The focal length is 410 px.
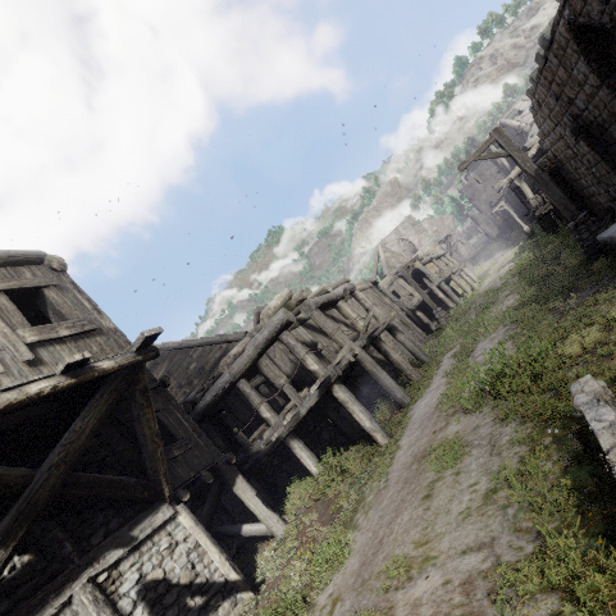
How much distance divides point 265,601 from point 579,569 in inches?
268

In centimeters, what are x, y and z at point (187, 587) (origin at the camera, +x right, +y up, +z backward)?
(-241, -564, -785)

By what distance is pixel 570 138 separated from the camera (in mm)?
13224

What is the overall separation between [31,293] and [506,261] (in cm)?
3777

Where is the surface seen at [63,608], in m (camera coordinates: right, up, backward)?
(-4.01, -4.97, -6.45)

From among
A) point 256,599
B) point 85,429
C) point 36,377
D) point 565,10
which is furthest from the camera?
point 565,10

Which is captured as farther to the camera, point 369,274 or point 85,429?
point 369,274

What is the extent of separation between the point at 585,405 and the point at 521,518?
1473 millimetres

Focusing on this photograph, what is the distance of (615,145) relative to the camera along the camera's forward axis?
11750 mm

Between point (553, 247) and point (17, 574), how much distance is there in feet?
71.1

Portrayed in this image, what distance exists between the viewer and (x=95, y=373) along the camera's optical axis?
7455 millimetres

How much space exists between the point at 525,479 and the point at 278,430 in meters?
8.04

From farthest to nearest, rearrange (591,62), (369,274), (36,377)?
(369,274) > (591,62) > (36,377)

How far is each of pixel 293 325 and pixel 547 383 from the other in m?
11.3

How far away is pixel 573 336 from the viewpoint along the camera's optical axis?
7317mm

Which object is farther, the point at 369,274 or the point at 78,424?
the point at 369,274

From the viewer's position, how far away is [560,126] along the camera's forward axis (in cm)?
1404

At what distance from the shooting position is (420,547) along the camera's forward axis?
5.15 metres

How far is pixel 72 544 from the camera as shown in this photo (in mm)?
7150

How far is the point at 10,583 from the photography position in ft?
20.7

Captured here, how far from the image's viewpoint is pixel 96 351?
7971mm

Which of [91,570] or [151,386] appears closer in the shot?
[91,570]

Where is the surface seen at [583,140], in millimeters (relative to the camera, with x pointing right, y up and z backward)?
(8313, 4972, -12545)
